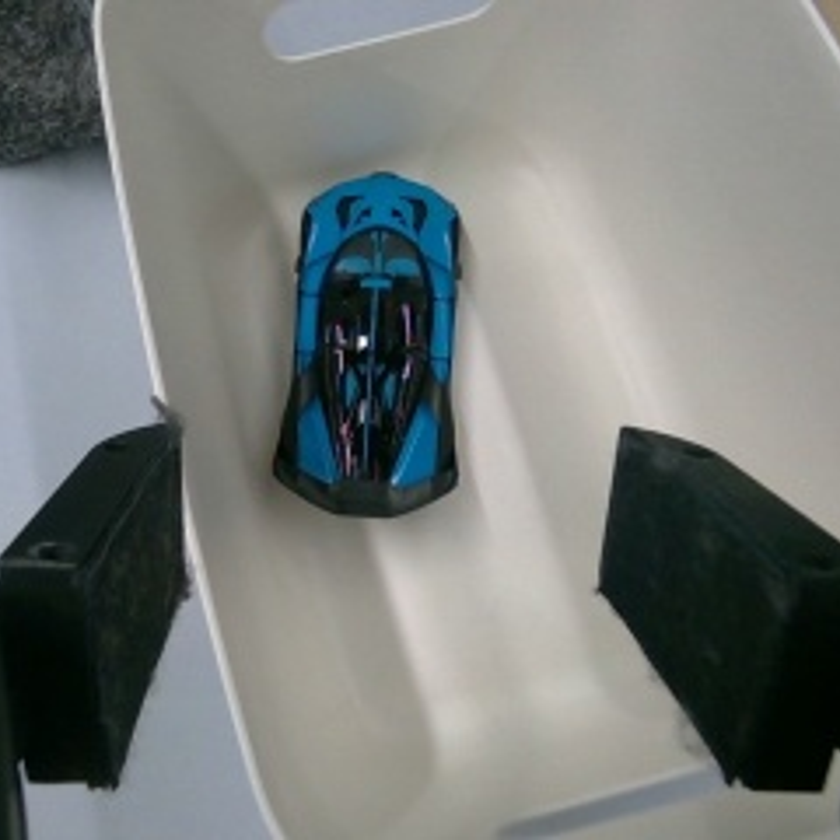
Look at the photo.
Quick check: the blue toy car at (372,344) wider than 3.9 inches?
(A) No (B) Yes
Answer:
(A)
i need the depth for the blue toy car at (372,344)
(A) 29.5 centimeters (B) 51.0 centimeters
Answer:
(A)
